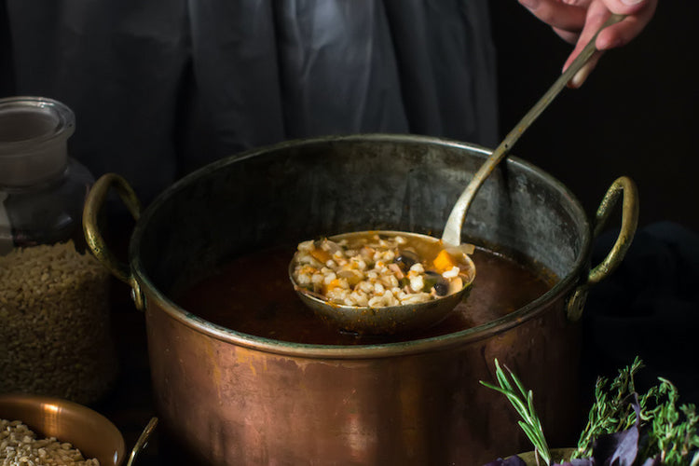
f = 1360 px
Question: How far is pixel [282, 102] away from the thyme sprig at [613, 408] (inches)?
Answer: I'd say 16.1 inches.

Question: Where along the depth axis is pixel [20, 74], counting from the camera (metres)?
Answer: Around 0.930 metres.

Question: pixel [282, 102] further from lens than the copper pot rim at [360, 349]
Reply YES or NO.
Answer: YES

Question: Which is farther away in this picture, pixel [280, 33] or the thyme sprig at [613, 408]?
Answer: Looks like pixel [280, 33].

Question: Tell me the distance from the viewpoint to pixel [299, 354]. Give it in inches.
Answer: The camera is 26.0 inches from pixel [299, 354].

